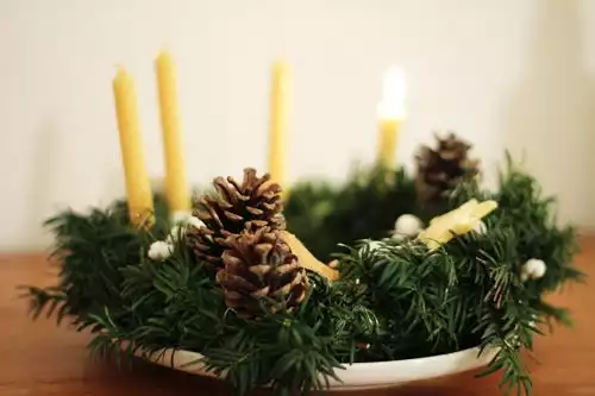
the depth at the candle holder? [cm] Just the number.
69.1
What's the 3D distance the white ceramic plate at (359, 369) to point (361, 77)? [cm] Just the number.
47.2
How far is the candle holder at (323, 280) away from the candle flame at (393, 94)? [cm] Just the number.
28.7
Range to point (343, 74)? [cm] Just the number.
111.1
